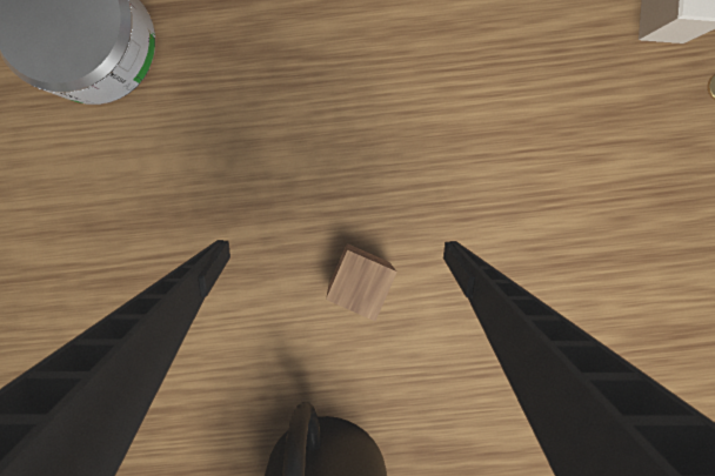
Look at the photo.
Prompt: Should the TCP slide left or right to align with the block @ (361,282)?
Response: right

Prompt: Should the TCP slide left or right to align with the block @ (679,7)?
Response: right

Prompt: Should the TCP slide left or right to align with the can @ (73,29)?
Response: left

